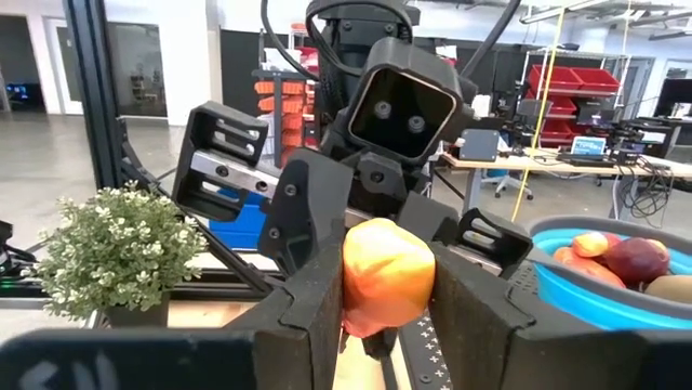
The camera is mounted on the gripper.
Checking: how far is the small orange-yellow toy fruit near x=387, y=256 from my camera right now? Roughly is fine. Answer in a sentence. In this image, the depth of the small orange-yellow toy fruit near x=387, y=256 is roughly 0.09 meters.
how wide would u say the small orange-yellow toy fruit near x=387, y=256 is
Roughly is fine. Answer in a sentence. A gripper closing on the small orange-yellow toy fruit near x=387, y=256 needs an opening of about 0.02 meters.
